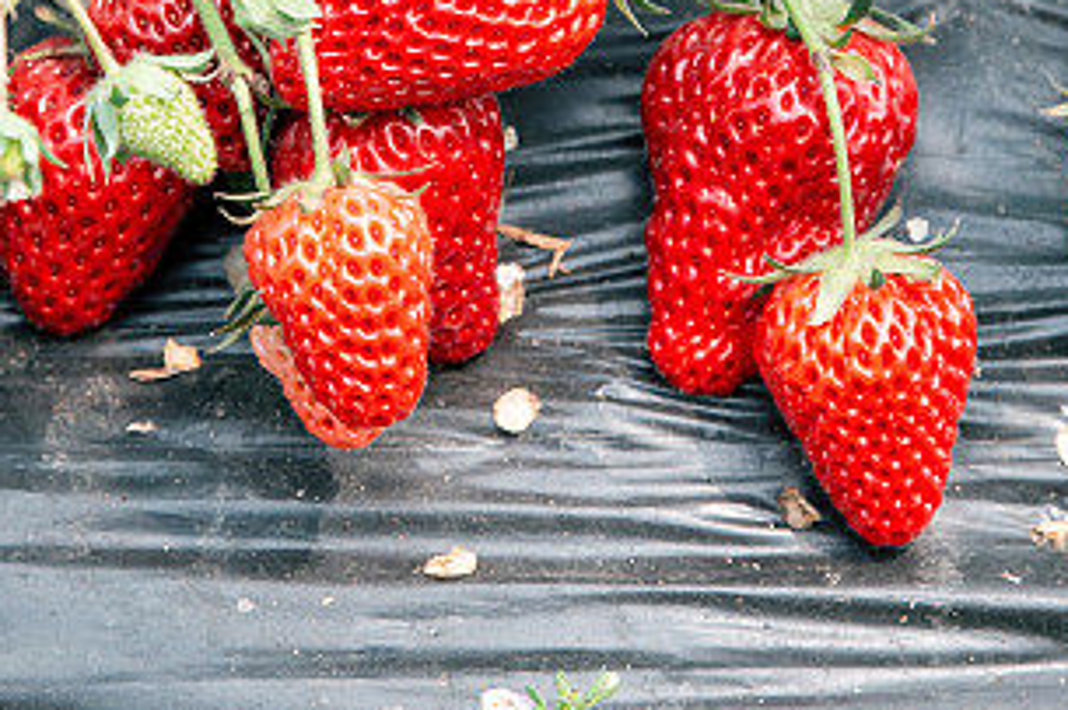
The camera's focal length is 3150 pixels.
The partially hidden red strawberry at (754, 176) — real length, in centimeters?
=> 5.3 centimeters.
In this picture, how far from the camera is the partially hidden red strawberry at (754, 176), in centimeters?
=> 42.4 centimeters.
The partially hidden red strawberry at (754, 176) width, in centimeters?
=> 3.3 centimeters.
